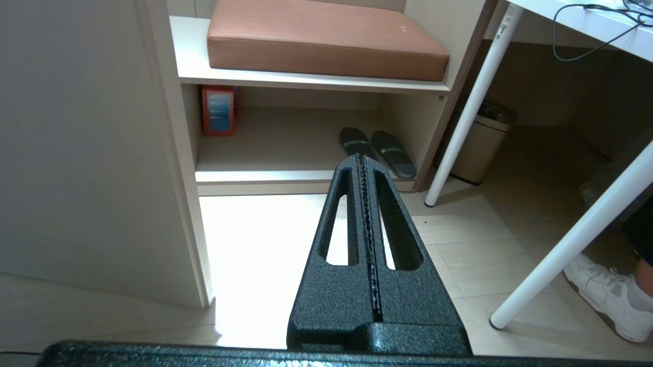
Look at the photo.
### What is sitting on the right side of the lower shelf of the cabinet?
It is a pair of dark slippers.

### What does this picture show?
A black gripper points toward an open cabinet with a cushion on its upper surface and a few items on the shelf below, beside a table with white legs.

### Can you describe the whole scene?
A black gripper extends over a pale floor toward a light-colored cabinet that has a brownish-pink cushion on top and a red and blue box and dark slippers on the shelf beneath. To the right are the white legs of a table with dark cables on it, a bin in the shadows and a person's foot in a white shoe. A plain grey panel fills the left side.

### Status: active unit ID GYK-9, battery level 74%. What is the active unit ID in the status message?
GYK-9

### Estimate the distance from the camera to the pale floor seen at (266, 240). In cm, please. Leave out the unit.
100.9

